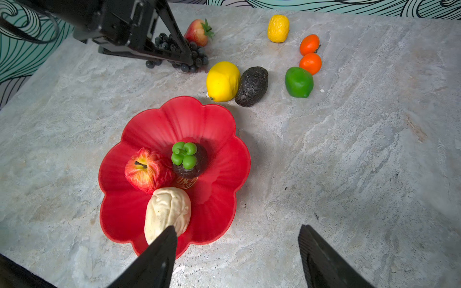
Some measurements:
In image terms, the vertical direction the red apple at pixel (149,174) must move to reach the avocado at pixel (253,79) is up.
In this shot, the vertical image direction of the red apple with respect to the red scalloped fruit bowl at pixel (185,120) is down.
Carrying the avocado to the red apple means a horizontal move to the left in the frame.
